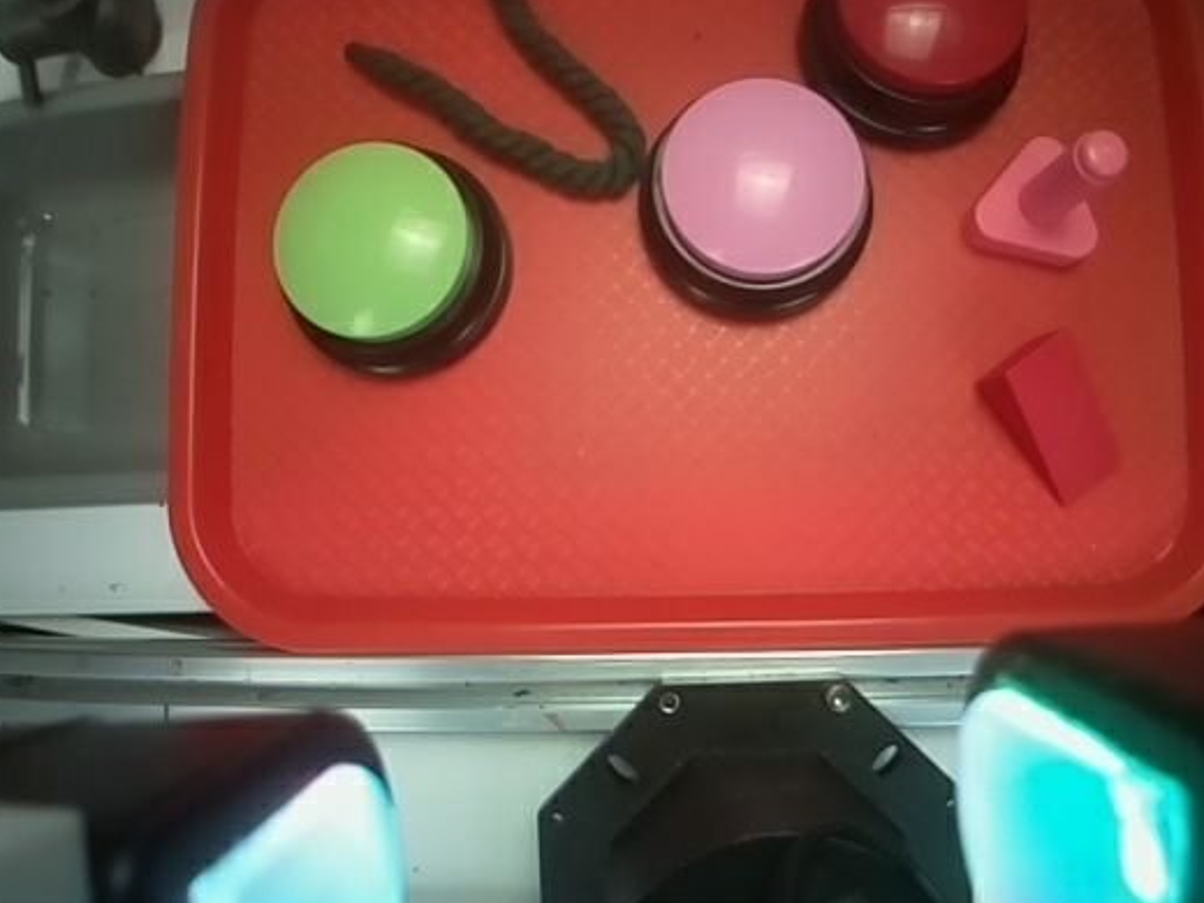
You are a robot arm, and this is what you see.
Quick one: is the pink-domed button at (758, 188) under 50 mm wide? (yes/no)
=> No
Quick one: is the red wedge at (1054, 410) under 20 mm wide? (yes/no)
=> No
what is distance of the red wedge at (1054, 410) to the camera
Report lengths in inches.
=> 10.9 in
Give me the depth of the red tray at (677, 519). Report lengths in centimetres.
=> 28.4 cm
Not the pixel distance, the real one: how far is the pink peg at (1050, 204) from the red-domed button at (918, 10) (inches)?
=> 3.2 in
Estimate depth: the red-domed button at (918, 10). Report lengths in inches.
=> 10.2 in
